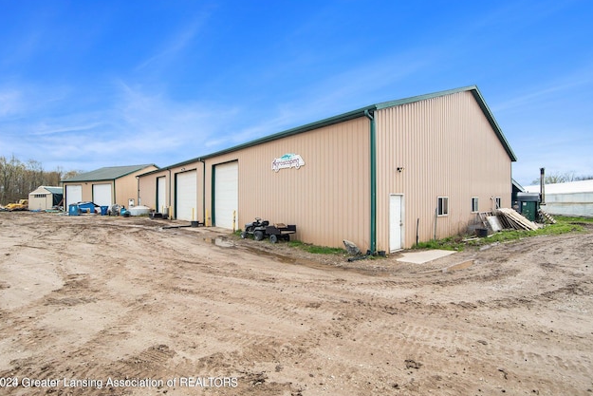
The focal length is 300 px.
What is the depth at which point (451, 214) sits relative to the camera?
14.4m

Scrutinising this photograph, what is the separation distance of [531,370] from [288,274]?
5121 mm

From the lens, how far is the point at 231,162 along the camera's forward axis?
60.0ft

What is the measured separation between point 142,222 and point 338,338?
21.8 meters

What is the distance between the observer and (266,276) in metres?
7.32

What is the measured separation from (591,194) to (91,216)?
49.3 m

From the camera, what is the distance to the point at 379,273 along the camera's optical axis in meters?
7.95

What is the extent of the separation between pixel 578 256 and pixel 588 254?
0.80m

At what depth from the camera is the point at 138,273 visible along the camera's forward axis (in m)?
7.42

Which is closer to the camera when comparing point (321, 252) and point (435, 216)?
point (321, 252)

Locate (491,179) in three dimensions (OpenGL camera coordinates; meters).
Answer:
(12.05, 1.11, -18.62)

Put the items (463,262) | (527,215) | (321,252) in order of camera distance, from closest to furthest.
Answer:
(463,262), (321,252), (527,215)

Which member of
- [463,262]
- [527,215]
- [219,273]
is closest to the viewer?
[219,273]

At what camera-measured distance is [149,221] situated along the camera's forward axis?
23.1 metres

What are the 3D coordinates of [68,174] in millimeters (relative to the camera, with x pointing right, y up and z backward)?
(-47516, 4953, -62619)

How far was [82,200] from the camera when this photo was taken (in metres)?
37.8

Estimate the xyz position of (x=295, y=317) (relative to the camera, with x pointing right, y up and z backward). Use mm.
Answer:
(-15, -1876, -4727)

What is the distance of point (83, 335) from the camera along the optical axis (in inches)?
157

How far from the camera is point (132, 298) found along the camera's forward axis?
554 cm

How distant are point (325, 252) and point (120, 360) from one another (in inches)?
322

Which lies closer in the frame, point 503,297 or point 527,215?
point 503,297

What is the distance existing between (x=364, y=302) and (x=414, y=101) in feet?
31.3
